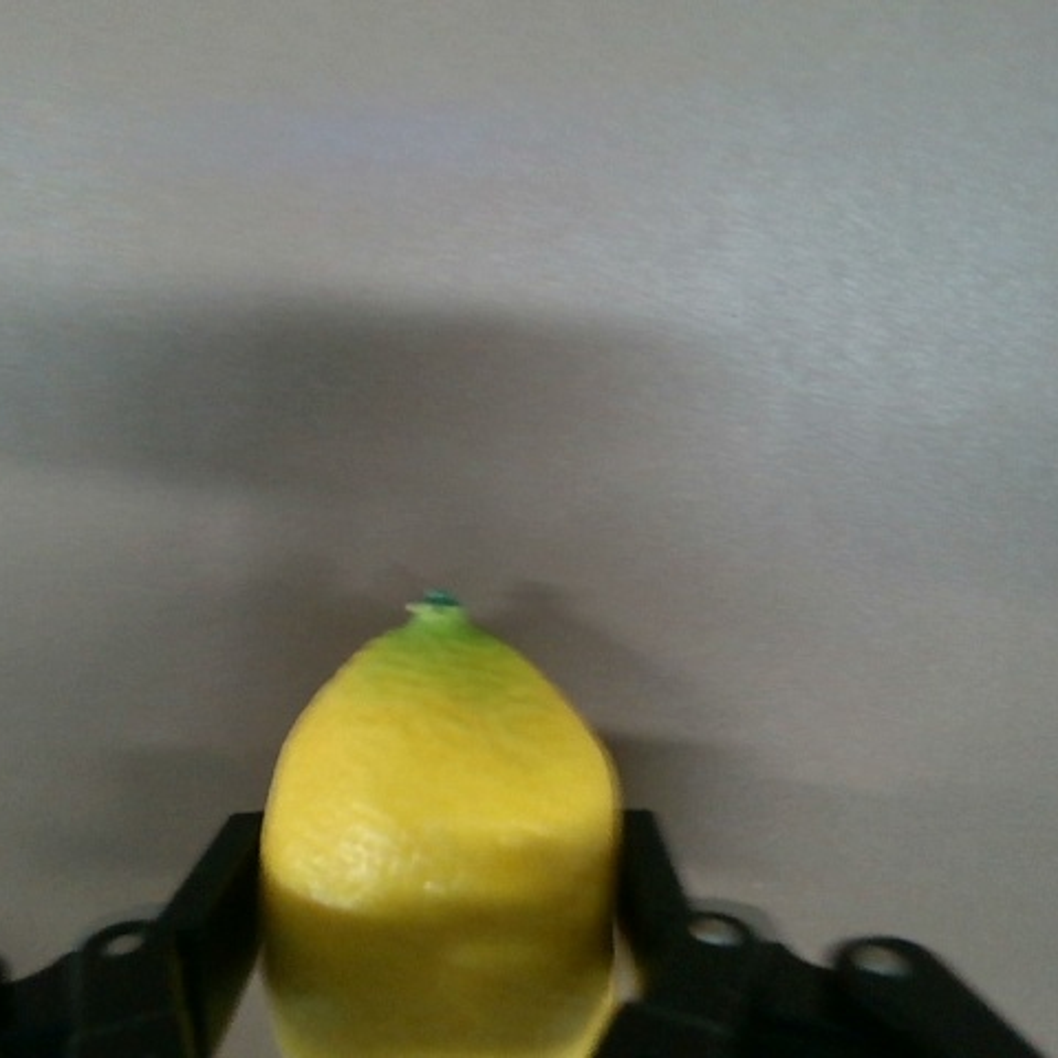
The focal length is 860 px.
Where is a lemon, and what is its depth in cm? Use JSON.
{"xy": [441, 821], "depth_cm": 12.0}
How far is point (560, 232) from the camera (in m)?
0.148
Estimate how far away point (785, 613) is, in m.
0.159
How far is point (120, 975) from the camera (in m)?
0.104
